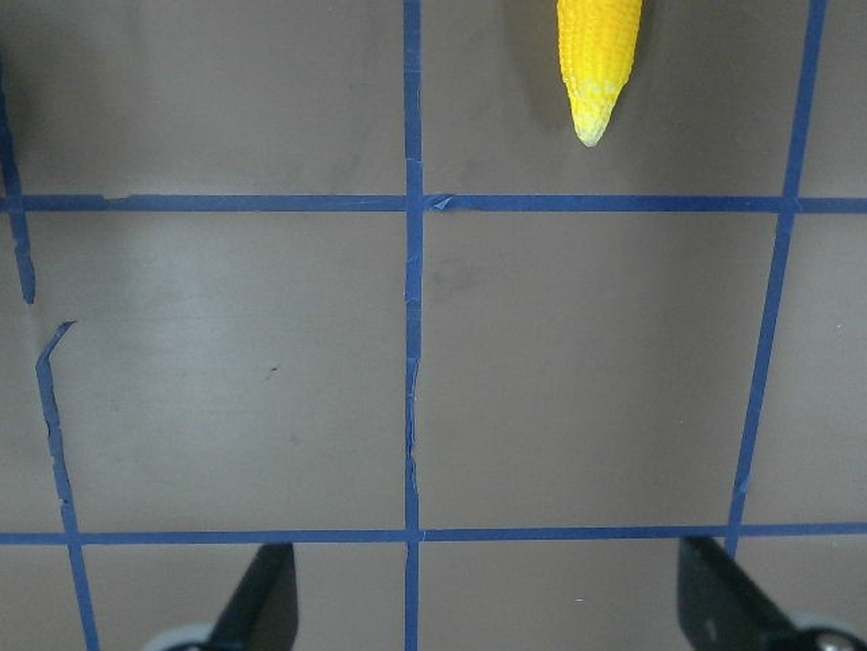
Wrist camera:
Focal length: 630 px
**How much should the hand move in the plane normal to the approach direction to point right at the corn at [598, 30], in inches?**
Move the gripper 2.8 in to the right and 7.6 in up.

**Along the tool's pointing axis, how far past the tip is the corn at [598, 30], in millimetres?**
About 186 mm along the axis.

